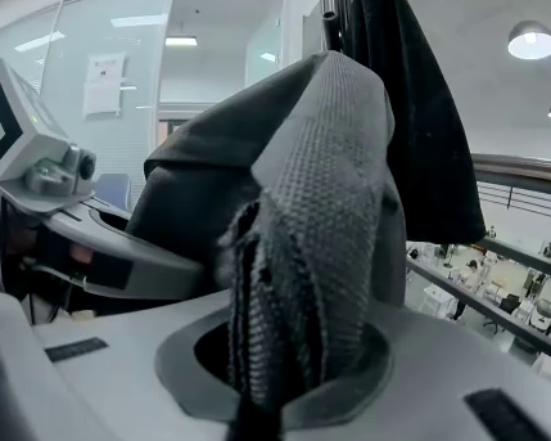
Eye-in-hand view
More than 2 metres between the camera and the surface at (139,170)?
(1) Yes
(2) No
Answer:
2
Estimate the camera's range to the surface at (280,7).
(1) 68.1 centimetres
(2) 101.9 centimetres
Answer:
2
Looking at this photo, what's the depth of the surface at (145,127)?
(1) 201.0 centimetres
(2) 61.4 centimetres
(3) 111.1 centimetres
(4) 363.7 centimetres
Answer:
3
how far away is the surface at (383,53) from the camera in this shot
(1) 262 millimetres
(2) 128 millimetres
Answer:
2
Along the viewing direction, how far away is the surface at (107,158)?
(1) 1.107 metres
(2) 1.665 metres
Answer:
1
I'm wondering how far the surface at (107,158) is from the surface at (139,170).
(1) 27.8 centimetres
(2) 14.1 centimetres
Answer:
1
